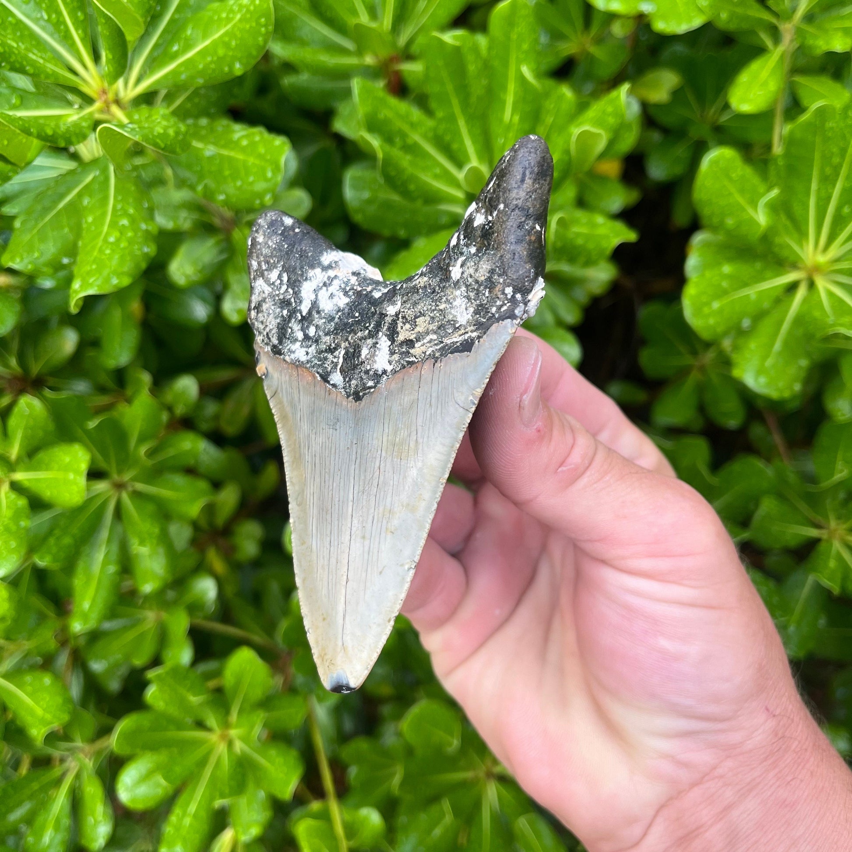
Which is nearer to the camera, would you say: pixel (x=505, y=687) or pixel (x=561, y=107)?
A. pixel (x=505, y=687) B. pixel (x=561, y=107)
B.
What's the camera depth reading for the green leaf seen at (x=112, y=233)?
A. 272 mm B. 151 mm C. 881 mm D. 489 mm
A.
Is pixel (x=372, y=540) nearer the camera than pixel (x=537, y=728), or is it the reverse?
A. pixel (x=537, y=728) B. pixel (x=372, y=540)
B.
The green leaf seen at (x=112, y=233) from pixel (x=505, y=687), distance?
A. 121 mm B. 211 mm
B.
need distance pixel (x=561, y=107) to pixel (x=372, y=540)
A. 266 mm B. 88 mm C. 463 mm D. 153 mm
D.
